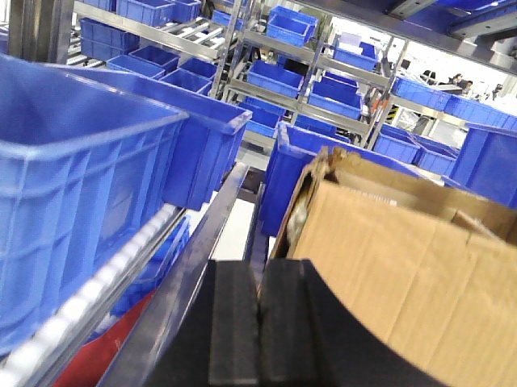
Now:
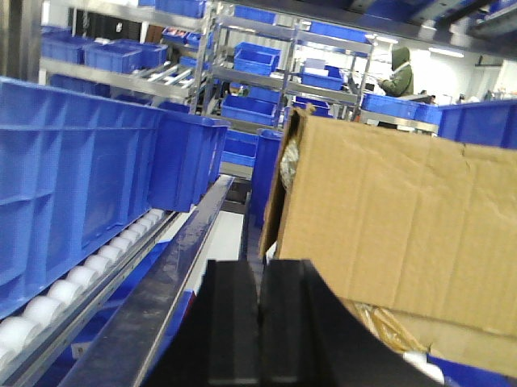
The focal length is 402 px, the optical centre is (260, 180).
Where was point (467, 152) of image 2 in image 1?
[471, 243]
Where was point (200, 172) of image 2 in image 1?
[215, 173]
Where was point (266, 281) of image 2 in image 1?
on the gripper
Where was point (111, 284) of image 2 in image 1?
[118, 291]
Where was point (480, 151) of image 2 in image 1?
[484, 244]
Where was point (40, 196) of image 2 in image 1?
[59, 236]
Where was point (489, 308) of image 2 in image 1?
[465, 386]
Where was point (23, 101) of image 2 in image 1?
[49, 166]
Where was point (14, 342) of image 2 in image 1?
[25, 369]
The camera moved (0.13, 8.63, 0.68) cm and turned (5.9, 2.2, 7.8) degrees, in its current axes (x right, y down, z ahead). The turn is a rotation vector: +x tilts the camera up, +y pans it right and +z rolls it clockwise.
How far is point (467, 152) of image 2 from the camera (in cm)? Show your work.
Match in image 1: (471, 243)
Lens distortion: small
With the camera's turn undone = (471, 243) rotated by (-5.9, -2.2, -7.8) degrees = (465, 256)
Shift in y = 256 - 152 = 104 px
Pixels from centre = 256 - 180 = 76 px
Depth = (focal length * move down - pixels from centre * move ahead) / shift = (402 * 8.63 - 76 * 0.68) / 104 = (3469.26 - 51.68) / 104 = 3417.58 / 104 = 32.9 cm
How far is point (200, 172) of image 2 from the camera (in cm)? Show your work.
Match in image 1: (215, 173)
Lens distortion: small
With the camera's turn undone = (215, 173) rotated by (-5.9, -2.2, -7.8) degrees = (201, 222)
Shift in y = 222 - 172 = 50 px
Pixels from centre = 222 - 180 = 42 px
Depth = (focal length * move down - pixels from centre * move ahead) / shift = (402 * 8.63 - 42 * 0.68) / 50 = (3469.26 - 28.56) / 50 = 3440.7 / 50 = 68.8 cm
